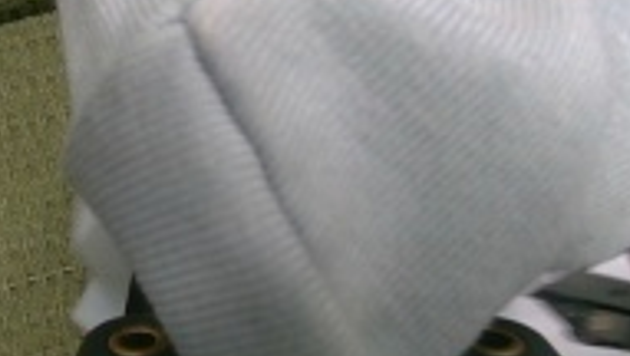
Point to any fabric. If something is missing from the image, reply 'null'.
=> <394, 123>
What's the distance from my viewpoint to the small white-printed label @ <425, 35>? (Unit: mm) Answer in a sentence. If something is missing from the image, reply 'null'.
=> null
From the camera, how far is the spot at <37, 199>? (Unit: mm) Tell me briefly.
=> 438 mm.
